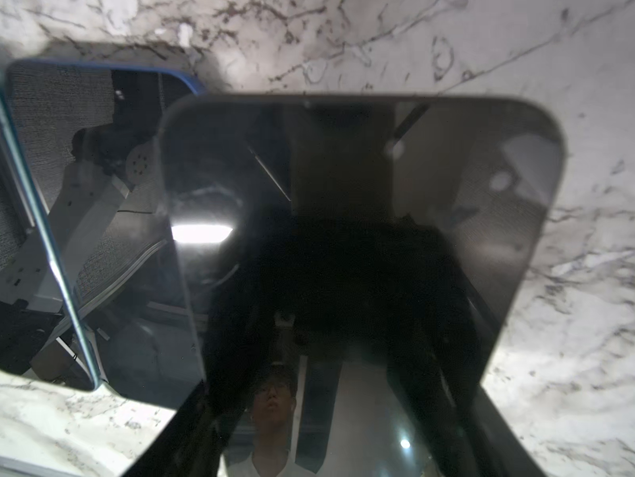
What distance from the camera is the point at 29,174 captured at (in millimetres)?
94

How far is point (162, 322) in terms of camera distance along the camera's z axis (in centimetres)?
11.5

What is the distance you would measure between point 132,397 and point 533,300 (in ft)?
0.619

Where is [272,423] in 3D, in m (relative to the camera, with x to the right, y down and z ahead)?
(-0.012, 0.046, 0.073)

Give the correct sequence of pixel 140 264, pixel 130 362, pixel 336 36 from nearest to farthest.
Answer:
pixel 336 36 → pixel 140 264 → pixel 130 362

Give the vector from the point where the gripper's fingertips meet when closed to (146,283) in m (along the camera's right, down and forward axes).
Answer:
(-0.066, -0.030, 0.011)

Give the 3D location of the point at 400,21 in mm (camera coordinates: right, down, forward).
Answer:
(23, -56, 72)

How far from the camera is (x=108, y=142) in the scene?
86 millimetres

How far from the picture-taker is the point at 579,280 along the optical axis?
0.307 feet

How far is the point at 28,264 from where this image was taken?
0.112 metres

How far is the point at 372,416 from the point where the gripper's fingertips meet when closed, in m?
0.023

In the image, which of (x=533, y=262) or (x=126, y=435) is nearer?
(x=533, y=262)

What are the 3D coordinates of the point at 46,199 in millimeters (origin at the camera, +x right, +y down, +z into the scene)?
(-103, -14, 98)

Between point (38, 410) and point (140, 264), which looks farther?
point (38, 410)

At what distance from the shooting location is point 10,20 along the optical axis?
0.084 meters

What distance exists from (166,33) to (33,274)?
0.112 m

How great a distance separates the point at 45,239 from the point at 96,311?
34 mm

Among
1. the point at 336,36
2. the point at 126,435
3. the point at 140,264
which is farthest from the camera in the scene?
the point at 126,435

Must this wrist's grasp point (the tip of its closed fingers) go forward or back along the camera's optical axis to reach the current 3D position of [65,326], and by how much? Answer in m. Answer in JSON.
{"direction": "forward", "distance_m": 0.028}

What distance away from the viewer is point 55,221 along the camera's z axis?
0.101 m

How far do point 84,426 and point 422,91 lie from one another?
0.834 feet

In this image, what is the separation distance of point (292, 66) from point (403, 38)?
0.107 feet

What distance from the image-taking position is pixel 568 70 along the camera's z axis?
72 millimetres

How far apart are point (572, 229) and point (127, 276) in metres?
0.161

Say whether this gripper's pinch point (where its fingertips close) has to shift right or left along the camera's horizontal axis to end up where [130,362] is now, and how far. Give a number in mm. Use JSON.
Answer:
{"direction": "left", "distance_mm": 87}

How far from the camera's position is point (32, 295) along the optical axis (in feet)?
0.391

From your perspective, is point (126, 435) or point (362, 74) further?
point (126, 435)
